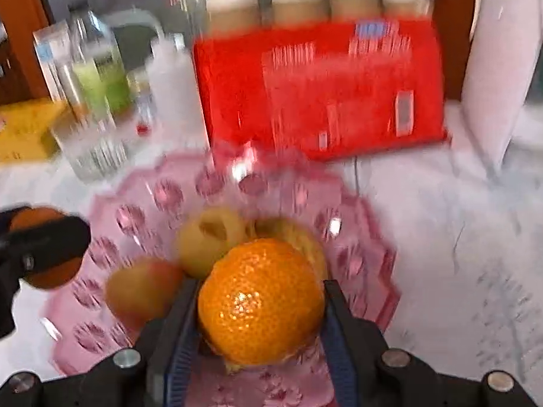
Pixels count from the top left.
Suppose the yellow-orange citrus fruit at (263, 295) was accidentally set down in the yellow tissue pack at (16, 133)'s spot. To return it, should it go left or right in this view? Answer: right
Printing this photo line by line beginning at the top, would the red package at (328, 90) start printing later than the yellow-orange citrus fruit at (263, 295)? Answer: no
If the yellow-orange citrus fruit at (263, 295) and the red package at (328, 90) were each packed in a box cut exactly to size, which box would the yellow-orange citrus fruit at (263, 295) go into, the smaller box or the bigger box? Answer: the smaller box
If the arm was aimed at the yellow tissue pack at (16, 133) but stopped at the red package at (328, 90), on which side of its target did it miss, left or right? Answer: right
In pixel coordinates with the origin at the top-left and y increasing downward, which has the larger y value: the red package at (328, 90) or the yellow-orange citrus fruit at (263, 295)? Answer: the yellow-orange citrus fruit
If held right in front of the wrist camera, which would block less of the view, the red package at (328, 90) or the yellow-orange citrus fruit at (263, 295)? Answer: the yellow-orange citrus fruit
